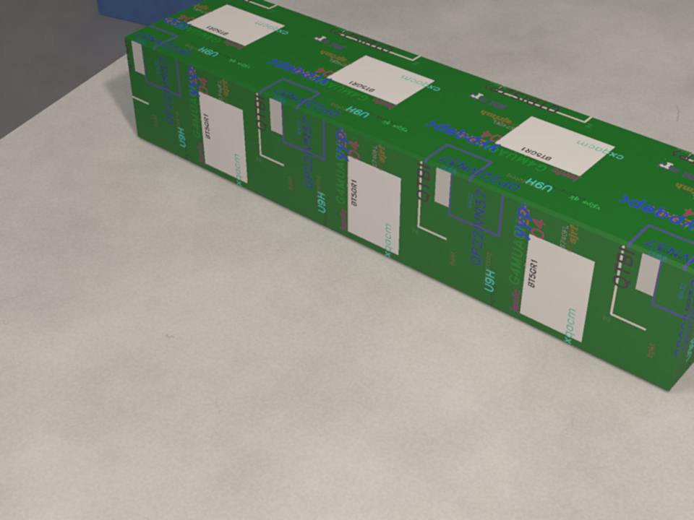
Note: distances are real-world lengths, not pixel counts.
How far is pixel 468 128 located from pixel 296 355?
0.074 m

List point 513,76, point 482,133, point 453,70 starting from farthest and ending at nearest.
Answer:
point 513,76, point 453,70, point 482,133

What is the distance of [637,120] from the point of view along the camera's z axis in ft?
1.187

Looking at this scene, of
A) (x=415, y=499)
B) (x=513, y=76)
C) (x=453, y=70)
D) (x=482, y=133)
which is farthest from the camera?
(x=513, y=76)

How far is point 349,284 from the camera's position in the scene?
0.293 metres

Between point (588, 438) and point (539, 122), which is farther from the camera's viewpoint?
point (539, 122)

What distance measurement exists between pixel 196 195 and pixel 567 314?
0.119 meters

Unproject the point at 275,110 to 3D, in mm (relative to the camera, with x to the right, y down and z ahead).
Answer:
(-20, -41, 303)

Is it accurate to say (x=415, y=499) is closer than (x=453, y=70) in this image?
Yes

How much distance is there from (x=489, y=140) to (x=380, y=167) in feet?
0.094

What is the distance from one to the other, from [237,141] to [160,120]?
3.4 cm

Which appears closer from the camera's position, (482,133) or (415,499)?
(415,499)

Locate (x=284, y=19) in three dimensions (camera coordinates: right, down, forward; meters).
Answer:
(-0.019, -0.074, 0.340)

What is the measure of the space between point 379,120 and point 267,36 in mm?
60

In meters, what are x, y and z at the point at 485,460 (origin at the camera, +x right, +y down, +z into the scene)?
(0.030, 0.044, 0.243)

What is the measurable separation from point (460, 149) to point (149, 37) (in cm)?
10.9

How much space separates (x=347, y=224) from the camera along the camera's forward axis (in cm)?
30.6

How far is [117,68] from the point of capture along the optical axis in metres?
0.392

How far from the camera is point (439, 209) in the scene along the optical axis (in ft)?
0.917

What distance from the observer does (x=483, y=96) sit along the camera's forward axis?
0.301 meters

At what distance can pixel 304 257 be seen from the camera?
302 mm

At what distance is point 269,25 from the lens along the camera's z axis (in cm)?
33.7

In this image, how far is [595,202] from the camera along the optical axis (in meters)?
0.259
